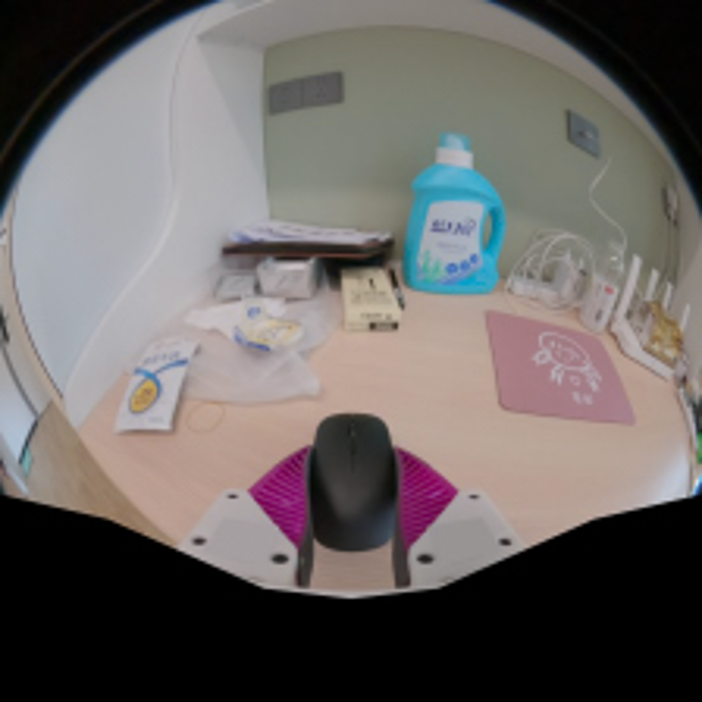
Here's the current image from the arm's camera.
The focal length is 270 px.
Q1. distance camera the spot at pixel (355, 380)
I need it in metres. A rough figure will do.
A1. Looks like 0.29 m.

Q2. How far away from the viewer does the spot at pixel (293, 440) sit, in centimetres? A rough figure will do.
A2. About 24 cm.

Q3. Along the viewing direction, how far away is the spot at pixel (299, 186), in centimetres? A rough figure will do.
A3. The depth is 52 cm.

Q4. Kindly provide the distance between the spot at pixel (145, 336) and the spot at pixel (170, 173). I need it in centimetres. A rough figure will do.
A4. About 27 cm apart.

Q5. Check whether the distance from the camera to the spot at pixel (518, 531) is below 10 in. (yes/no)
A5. Yes

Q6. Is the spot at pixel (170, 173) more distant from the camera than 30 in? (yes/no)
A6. No

